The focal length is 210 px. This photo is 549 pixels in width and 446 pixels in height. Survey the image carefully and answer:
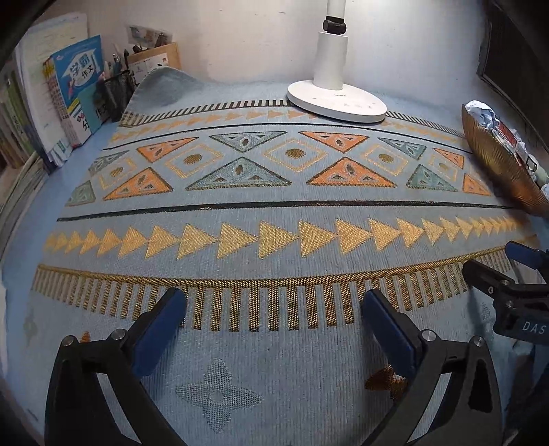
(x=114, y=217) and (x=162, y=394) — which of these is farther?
(x=114, y=217)

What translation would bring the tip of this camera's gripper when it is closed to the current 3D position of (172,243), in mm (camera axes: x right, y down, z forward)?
(-69, -25, 4)

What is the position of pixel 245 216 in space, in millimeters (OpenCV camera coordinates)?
(-19, -9, 148)

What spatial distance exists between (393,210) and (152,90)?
0.380 meters

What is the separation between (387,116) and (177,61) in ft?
1.212

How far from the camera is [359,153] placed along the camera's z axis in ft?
0.644

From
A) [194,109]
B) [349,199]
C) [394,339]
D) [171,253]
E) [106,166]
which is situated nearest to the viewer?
[394,339]

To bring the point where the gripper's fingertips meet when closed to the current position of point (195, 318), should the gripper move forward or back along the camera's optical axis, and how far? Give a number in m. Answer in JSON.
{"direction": "back", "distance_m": 0.025}

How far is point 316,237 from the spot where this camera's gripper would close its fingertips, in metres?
0.042

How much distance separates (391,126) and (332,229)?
22.4cm

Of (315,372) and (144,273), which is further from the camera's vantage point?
(144,273)

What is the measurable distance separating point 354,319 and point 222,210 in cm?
11.5

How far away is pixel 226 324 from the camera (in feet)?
0.345

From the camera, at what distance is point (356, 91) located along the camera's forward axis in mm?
286

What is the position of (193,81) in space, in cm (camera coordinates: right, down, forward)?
(-14.3, -26.9, 29.6)

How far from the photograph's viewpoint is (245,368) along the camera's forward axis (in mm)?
91

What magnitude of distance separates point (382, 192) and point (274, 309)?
0.435 feet

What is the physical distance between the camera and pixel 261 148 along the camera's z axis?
19.8 cm

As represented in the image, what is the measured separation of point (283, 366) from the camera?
9.2cm

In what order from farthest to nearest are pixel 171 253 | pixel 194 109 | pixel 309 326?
pixel 194 109 → pixel 171 253 → pixel 309 326

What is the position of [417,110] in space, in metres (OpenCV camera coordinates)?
(0.305, -0.250, 0.313)

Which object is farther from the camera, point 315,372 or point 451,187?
point 451,187

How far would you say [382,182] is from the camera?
171mm

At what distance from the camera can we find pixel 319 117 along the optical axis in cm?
24.3

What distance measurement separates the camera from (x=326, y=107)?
22.8cm

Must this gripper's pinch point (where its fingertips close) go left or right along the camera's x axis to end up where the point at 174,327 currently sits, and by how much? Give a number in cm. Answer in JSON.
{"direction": "left", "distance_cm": 5.0}

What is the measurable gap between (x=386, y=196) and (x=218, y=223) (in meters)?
0.139
